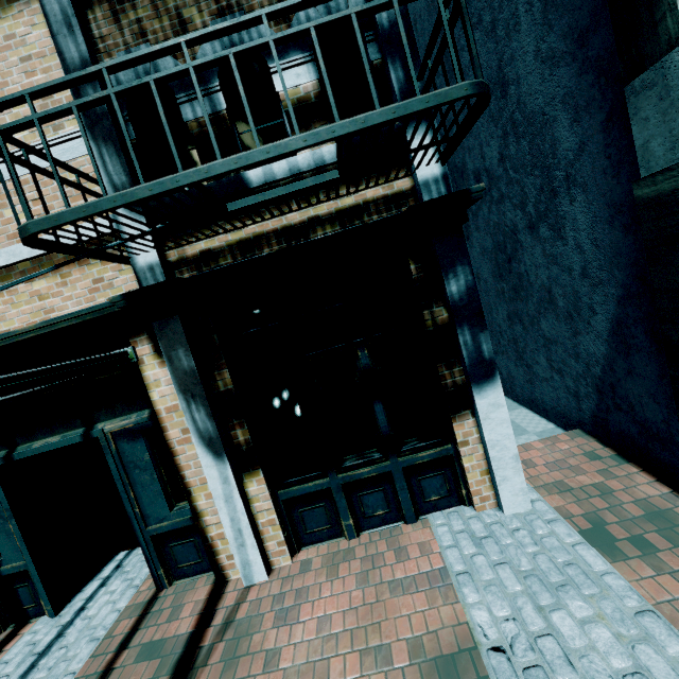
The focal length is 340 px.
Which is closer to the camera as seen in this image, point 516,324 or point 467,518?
point 467,518

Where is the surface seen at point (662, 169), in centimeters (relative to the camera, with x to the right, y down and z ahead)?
(248, -131, 260)

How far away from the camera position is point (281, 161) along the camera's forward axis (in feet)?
11.2

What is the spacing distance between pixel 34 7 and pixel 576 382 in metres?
7.53

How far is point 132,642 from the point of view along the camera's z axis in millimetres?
3514

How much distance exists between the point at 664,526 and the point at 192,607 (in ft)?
15.6

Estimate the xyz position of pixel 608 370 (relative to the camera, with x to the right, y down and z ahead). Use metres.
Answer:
(3.21, 0.37, 4.05)

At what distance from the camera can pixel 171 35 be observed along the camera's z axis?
11.0 ft

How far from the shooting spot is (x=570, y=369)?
4789 millimetres

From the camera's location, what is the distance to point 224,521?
3.74 metres

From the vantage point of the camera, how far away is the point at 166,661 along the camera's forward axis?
3.18m

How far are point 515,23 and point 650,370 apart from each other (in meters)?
4.16

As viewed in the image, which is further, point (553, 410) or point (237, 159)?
point (553, 410)

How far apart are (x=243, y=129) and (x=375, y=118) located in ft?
6.98

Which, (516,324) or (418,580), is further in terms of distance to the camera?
(516,324)

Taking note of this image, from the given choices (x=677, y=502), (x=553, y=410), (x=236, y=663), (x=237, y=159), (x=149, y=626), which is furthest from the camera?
(x=553, y=410)

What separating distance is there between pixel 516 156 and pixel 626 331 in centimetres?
268

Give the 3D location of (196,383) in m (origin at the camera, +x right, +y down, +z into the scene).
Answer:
(-1.50, 0.46, 3.58)

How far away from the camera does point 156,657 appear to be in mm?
3264

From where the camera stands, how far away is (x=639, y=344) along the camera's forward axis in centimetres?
350

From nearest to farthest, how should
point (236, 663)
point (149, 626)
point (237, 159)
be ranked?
1. point (237, 159)
2. point (236, 663)
3. point (149, 626)

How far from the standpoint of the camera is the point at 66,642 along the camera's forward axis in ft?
12.3

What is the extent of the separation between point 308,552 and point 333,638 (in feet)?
3.87
